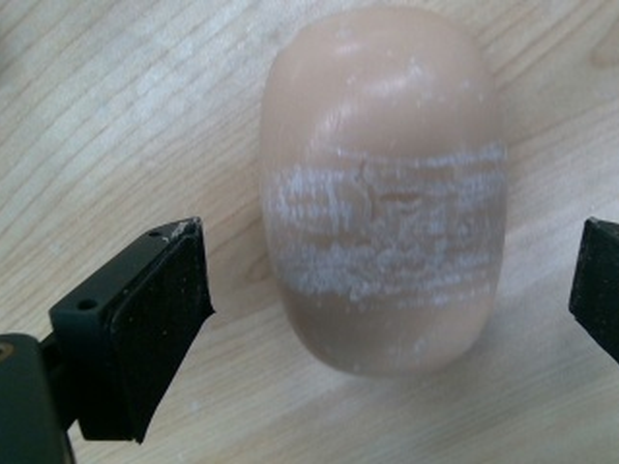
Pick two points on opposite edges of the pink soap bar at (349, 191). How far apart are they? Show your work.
True span: about 5.7 cm
Endpoints: (260, 191), (505, 191)
Span in pixels = 505 - 260 = 245 px
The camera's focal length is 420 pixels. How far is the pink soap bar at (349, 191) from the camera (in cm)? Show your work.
Distance = focal length * true span / span in pixels = 420 * 5.7 / 245 = 9.8 cm
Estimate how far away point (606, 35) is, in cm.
10.2
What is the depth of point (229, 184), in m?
0.118
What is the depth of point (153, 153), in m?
0.116
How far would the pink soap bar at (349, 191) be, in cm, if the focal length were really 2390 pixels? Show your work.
Distance = focal length * true span / span in pixels = 2390 * 5.7 / 245 = 55.6 cm
